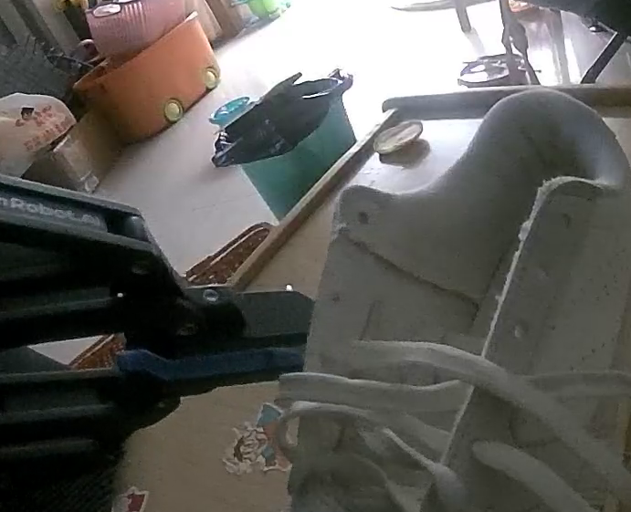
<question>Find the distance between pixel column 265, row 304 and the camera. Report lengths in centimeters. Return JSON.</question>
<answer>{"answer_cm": 20.0}</answer>
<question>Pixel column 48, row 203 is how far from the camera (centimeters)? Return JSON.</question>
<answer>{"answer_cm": 14.3}</answer>
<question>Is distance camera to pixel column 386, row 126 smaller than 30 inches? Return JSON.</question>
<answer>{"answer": true}</answer>
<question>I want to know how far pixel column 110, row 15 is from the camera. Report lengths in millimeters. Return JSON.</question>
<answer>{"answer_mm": 2255}</answer>
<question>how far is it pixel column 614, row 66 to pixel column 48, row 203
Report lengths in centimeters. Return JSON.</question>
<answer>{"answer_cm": 155.9}</answer>
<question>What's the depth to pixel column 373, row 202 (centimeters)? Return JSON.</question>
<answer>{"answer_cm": 20.5}</answer>
